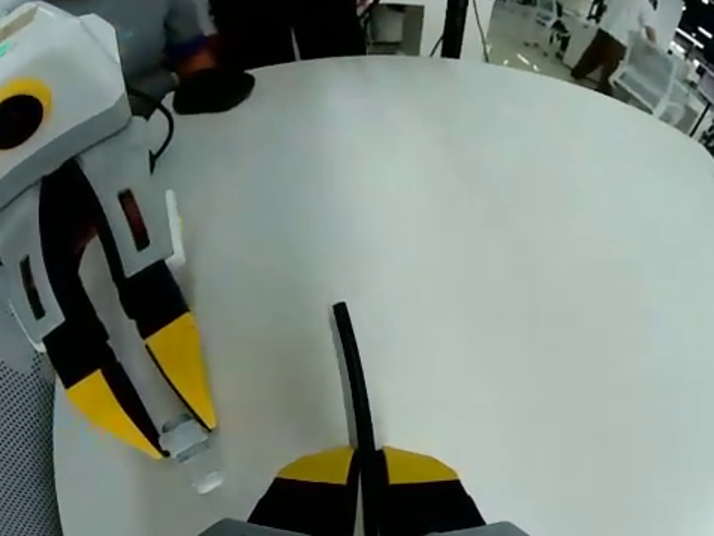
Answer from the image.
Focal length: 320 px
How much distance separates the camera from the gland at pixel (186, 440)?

10.1 cm

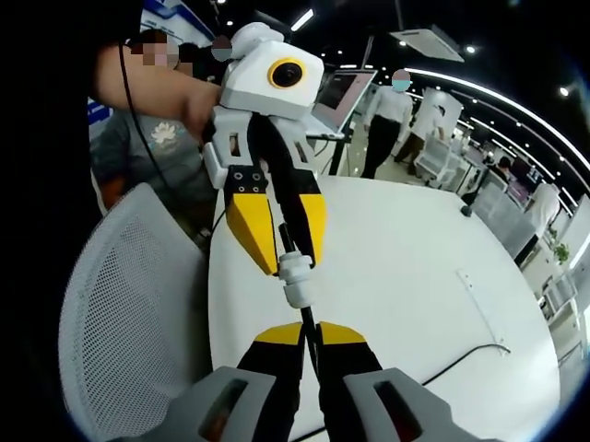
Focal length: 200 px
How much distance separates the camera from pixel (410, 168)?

324.3 cm

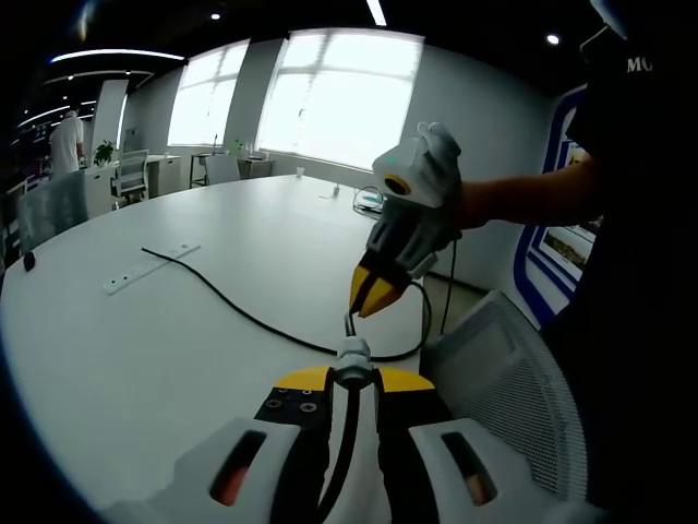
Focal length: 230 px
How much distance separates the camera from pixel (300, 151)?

239.3 cm

